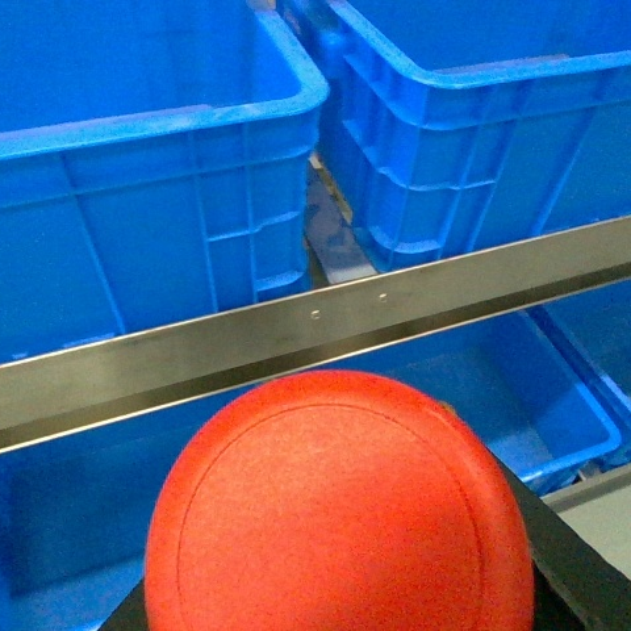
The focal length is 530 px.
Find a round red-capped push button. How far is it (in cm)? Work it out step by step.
Pixel: (337, 510)
Edges: (158, 500), (514, 500)
Span in pixels = 514 - 158 = 356 px
Real span ≈ 4.4 cm
Distance = focal length × real span / span in pixels = 530 × 4.4 / 356 = 6.6 cm
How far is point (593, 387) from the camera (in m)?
0.813
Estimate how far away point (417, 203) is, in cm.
37.5
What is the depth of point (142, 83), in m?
0.538
